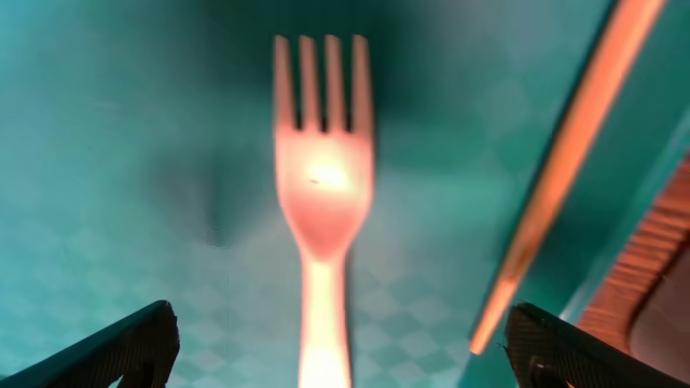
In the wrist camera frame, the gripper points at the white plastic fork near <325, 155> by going up.
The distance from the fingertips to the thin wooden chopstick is 3 inches.
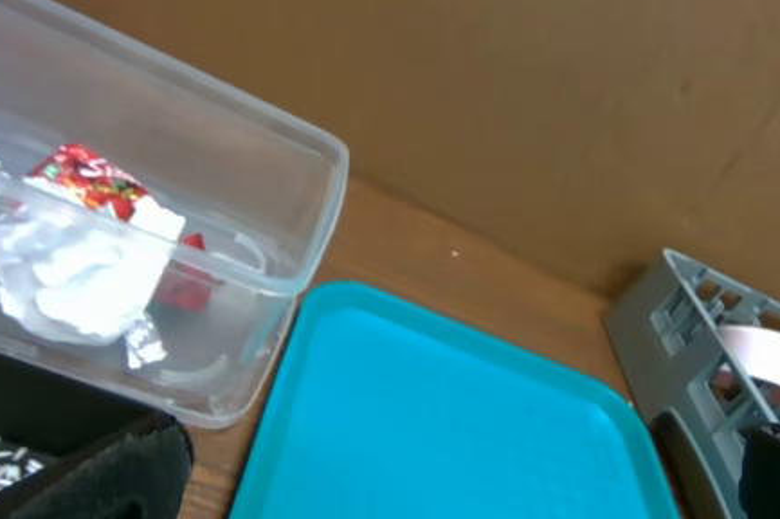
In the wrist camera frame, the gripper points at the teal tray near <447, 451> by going down.
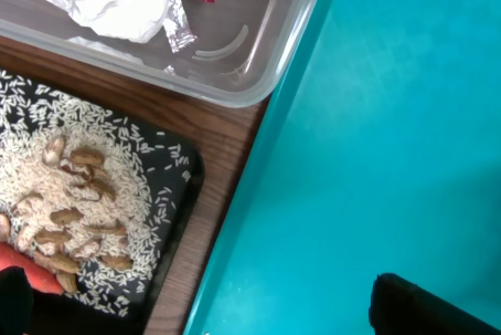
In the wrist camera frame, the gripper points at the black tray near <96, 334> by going down.
